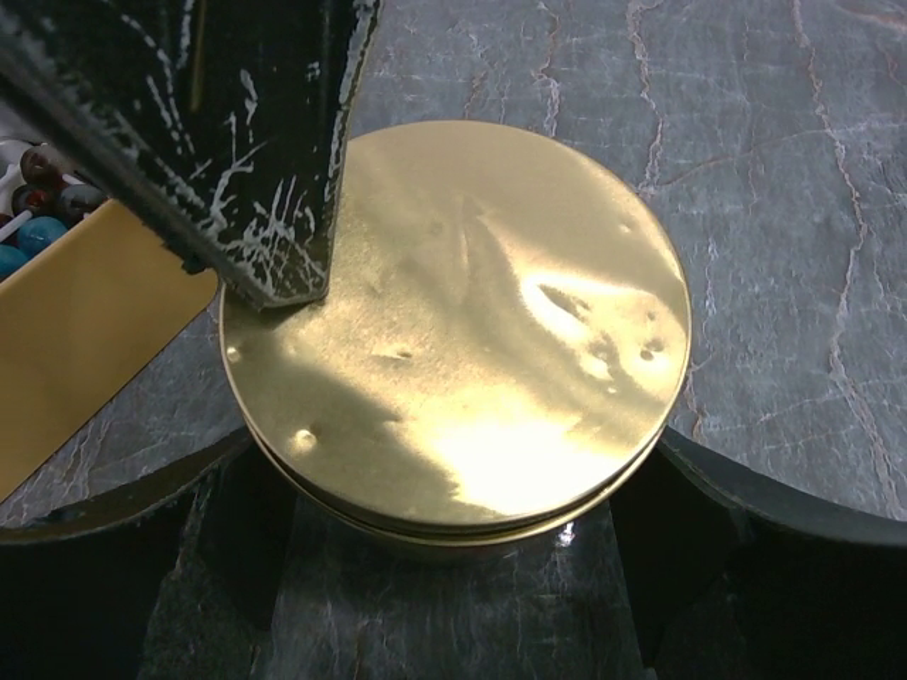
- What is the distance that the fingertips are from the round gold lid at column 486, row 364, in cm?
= 6.2
